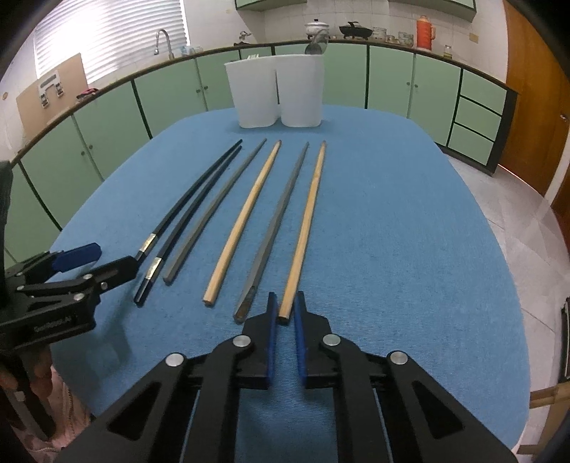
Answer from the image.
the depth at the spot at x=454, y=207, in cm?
Roughly 17 centimetres

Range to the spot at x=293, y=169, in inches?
Roughly 8 inches

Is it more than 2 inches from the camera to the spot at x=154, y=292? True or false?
True

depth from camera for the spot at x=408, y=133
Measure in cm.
Roughly 29 centimetres

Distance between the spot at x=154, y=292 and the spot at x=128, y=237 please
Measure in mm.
Roughly 84 millimetres

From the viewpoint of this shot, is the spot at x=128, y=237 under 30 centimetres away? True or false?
True

